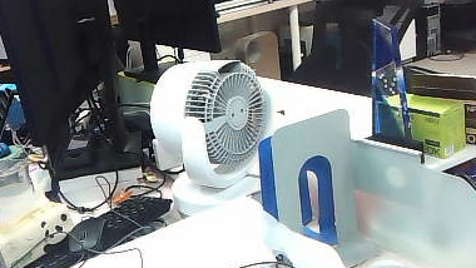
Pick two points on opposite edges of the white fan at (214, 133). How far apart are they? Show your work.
Physical span ~ 22.7 cm
Edges: (156, 143), (268, 124)
Span in pixels = sqrt((268 - 156)**2 + (143 - 124)**2) = 114 px
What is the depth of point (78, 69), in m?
1.232
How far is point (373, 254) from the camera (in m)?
0.903
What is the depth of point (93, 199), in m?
1.242
